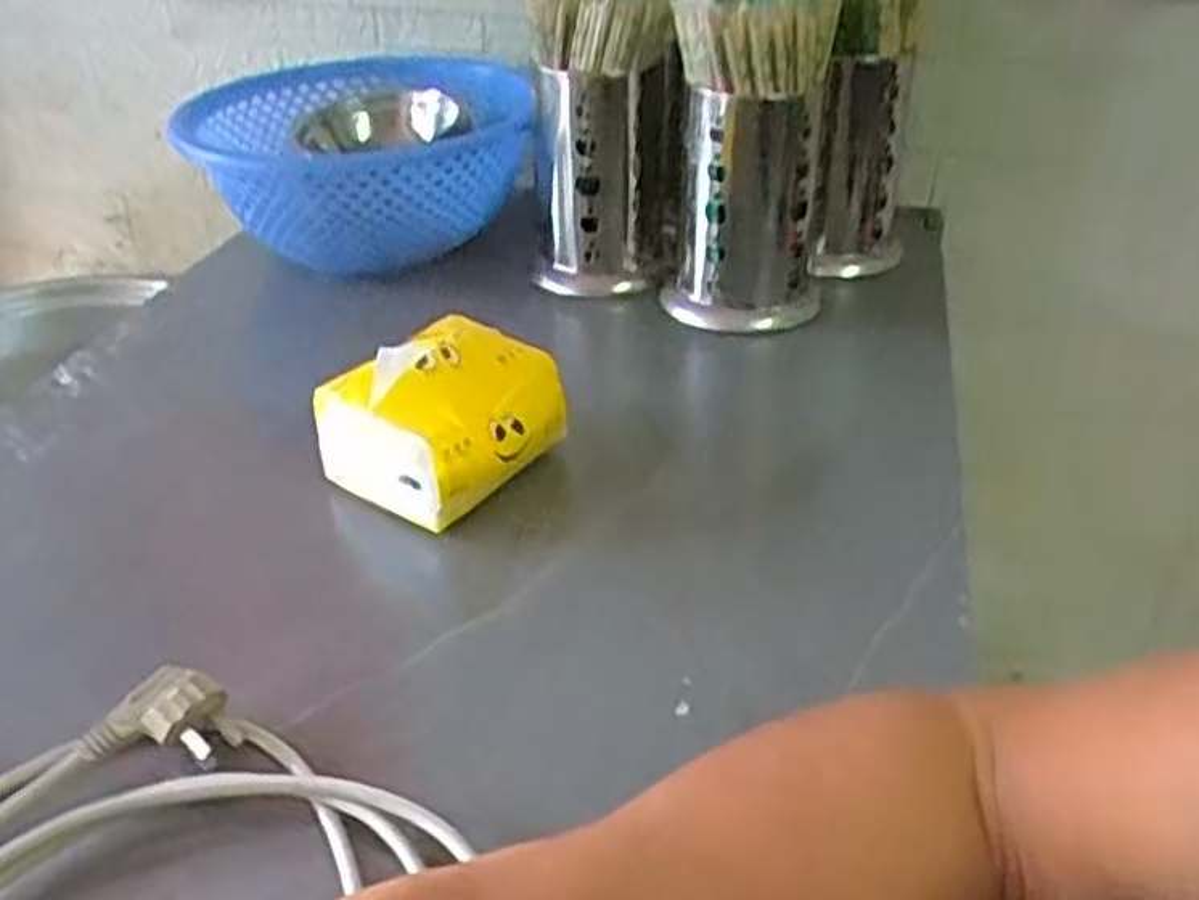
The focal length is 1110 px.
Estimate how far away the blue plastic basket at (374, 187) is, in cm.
91.3
